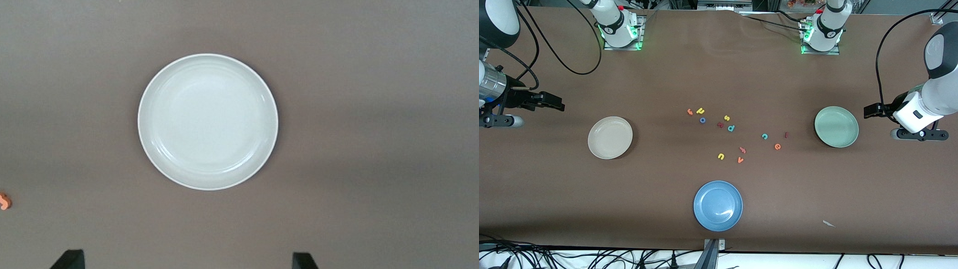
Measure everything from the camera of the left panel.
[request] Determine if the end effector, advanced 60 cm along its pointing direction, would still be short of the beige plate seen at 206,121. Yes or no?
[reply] no
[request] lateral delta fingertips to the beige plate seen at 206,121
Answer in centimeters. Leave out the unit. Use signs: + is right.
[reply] 0.2
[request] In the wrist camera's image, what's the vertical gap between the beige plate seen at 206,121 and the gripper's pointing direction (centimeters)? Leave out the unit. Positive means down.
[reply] -3.3
